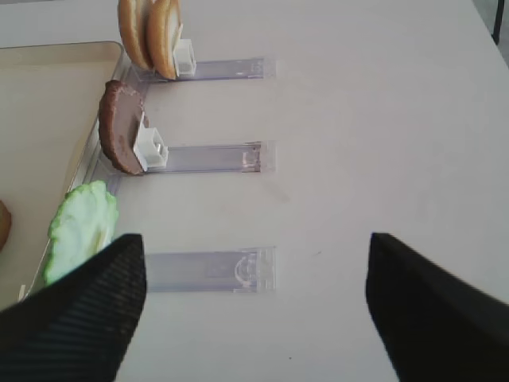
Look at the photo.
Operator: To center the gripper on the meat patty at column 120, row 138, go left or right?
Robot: left
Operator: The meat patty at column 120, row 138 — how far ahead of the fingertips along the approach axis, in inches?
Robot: 9.3
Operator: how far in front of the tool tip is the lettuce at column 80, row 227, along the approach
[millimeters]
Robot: 145
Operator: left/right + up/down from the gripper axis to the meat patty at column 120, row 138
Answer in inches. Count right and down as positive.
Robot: -4.8, 1.1
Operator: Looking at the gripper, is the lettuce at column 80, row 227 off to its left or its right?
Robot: left
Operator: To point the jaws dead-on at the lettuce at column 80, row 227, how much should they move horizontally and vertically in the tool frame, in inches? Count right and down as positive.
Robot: -4.9, 2.7
